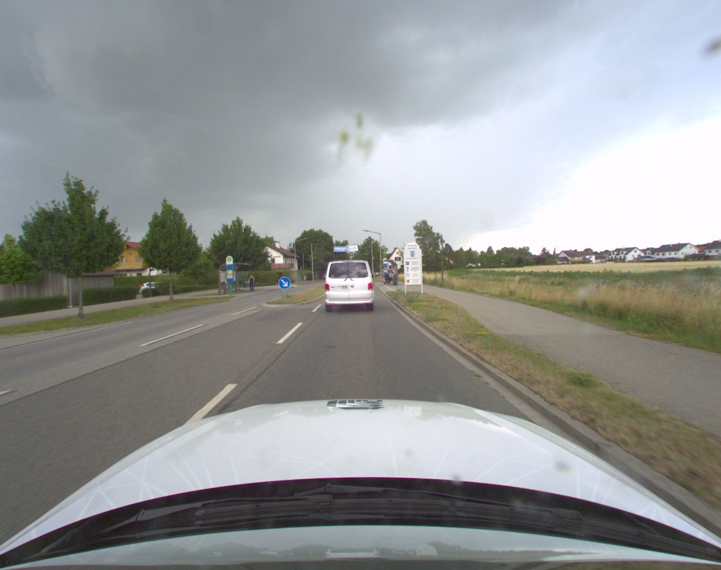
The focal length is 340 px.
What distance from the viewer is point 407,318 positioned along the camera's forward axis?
1084 centimetres

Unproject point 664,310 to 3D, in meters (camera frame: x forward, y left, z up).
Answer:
(7.76, -6.68, -0.54)

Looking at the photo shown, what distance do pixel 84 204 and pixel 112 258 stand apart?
2573 mm

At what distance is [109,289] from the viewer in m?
24.5

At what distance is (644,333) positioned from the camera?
7.54 metres

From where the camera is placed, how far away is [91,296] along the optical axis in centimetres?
2274

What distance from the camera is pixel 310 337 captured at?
8.01 meters

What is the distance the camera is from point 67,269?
14.5 metres

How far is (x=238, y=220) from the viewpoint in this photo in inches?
1313

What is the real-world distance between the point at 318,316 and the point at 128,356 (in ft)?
20.4

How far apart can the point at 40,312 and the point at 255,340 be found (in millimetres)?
18634

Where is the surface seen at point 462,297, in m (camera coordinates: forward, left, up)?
(17.19, -5.06, -0.59)

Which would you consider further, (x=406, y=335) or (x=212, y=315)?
(x=212, y=315)

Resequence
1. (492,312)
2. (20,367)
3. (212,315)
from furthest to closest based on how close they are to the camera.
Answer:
(212,315) → (492,312) → (20,367)

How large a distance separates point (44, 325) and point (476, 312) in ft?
57.2

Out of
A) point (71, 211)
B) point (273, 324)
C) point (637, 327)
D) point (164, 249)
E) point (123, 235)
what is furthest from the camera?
point (164, 249)

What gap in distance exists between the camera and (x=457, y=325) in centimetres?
847

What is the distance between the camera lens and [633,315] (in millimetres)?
8638

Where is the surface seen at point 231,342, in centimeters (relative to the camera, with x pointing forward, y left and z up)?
(772, 293, -127)

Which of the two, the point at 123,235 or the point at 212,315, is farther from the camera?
the point at 123,235

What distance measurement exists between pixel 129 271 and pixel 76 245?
47856mm

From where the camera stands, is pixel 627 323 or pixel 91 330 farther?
pixel 91 330

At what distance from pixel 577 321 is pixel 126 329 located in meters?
13.3
